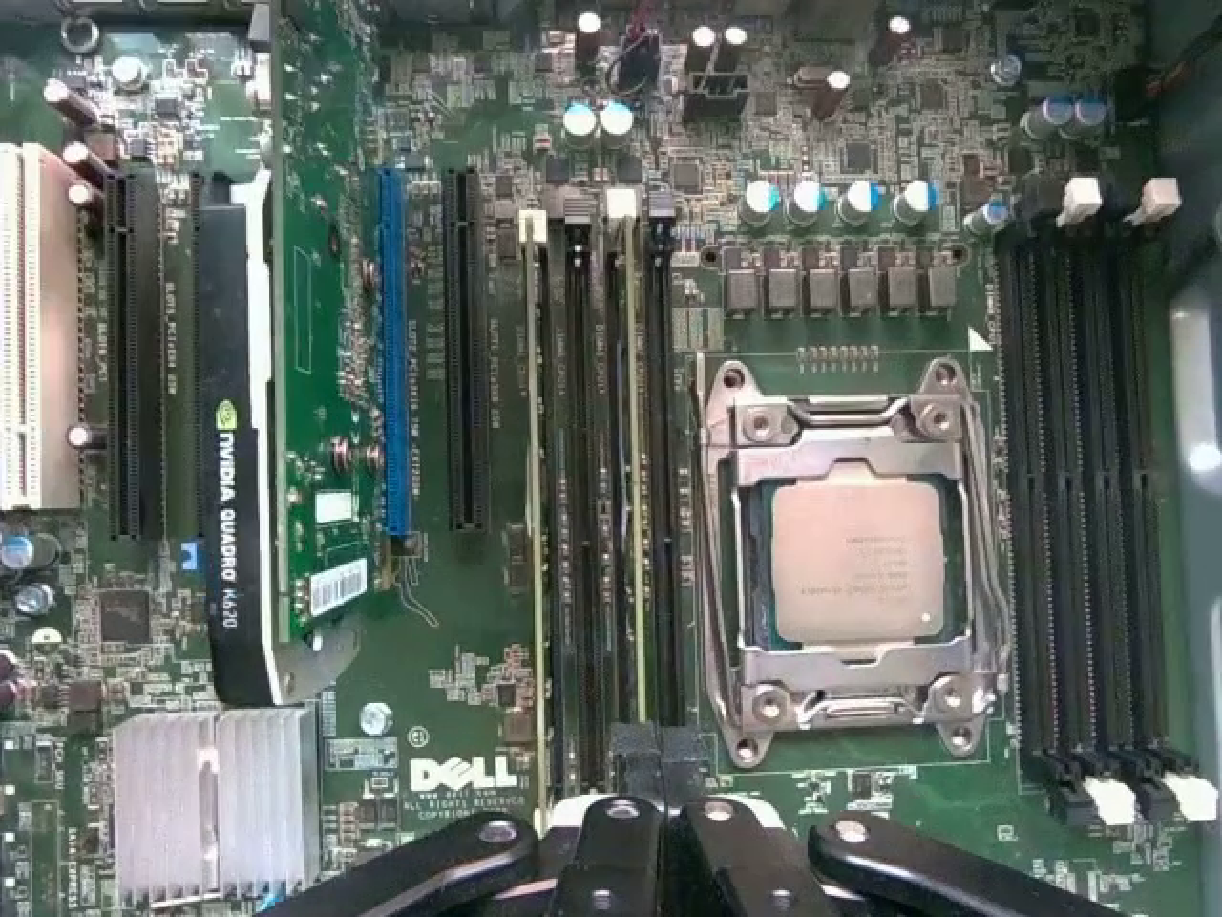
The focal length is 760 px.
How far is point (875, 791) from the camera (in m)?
0.19
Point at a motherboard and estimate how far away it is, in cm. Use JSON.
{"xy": [596, 383], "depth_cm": 19.1}
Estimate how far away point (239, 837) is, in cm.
17.6
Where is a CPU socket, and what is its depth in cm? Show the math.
Pixel: (854, 600)
Endpoints: (842, 396), (859, 726)
Apparent size = √((859 - 842)² + (726 - 396)²) = 330 px
Real size ≈ 8.3 cm
Depth = focal length × real size / apparent size = 760 × 8.3 / 330 = 19.1 cm
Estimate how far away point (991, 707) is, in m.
0.19
